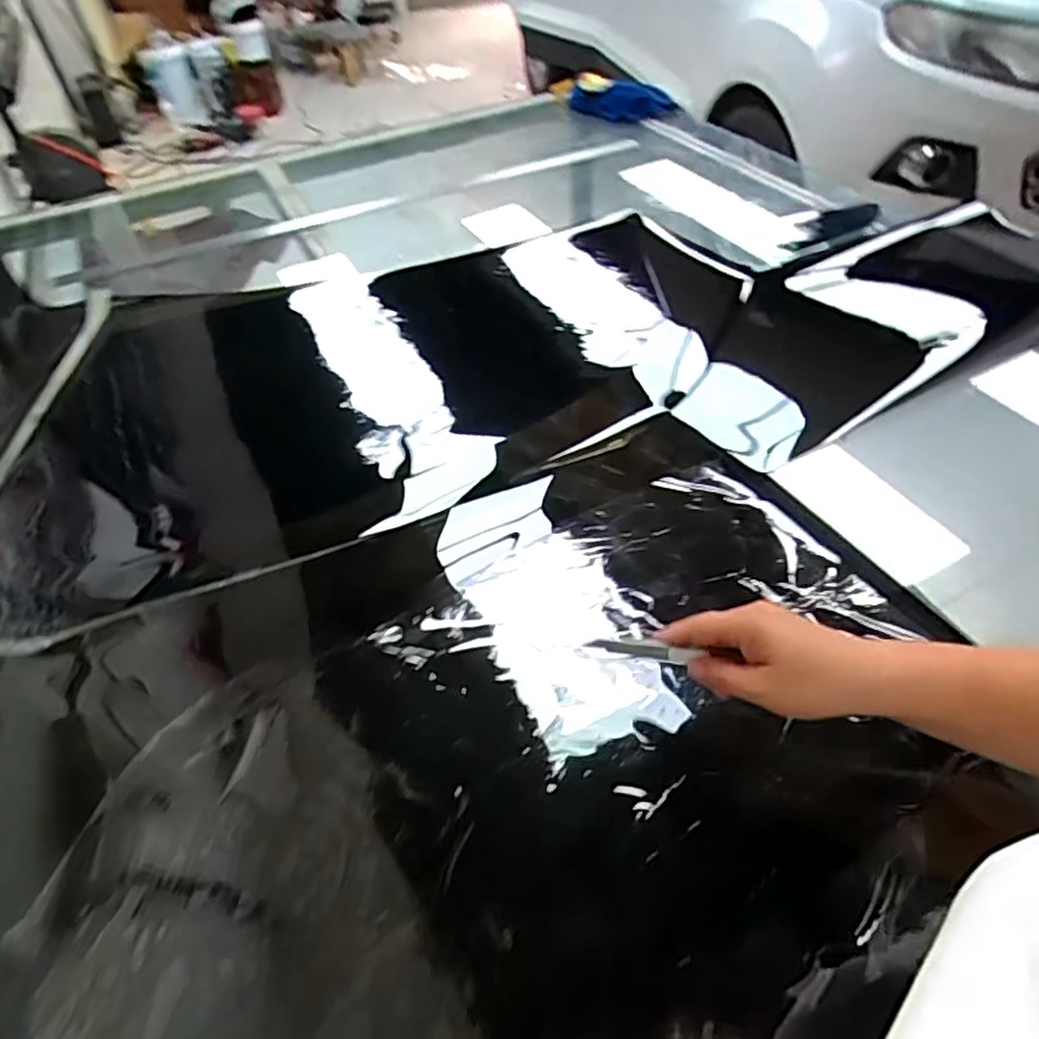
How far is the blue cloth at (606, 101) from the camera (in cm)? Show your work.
Opposite edges: (551, 89), (677, 110)
Actual span ≈ 25.3 cm
Span in pixels = √((677 - 551)² + (110 - 89)²) = 128 px
Focal length ≈ 670 px
Depth = focal length · actual span / span in pixels = 670 · 25.3 / 128 = 132.4 cm
